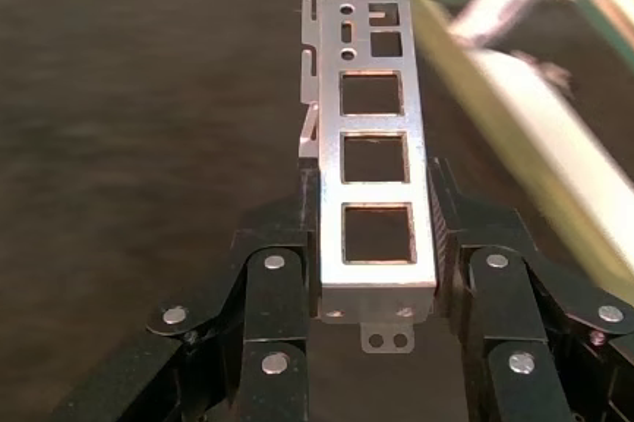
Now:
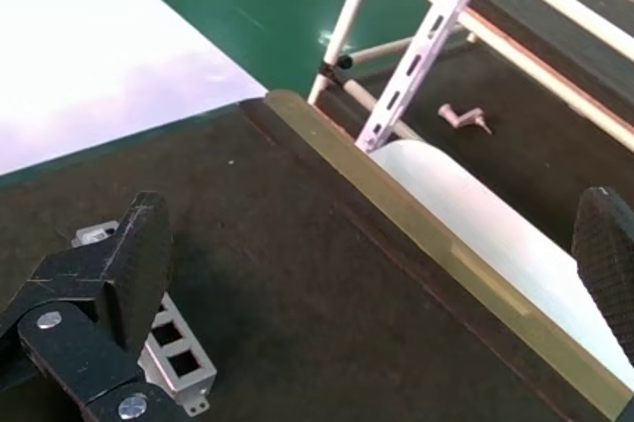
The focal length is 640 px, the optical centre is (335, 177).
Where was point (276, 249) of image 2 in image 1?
hidden
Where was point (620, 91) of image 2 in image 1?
out of view
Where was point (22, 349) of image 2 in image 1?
on the gripper
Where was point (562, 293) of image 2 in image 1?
out of view
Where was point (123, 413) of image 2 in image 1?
on the gripper
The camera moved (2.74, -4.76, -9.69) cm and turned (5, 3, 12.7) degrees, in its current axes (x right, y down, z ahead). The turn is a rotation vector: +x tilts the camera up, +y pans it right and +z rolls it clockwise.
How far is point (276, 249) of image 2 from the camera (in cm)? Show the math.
Same point in image 1: hidden, so can't triangulate
Depth ≈ 45.5 cm
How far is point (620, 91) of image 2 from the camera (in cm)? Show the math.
Same point in image 1: out of view, so can't triangulate
Depth ≈ 101.7 cm
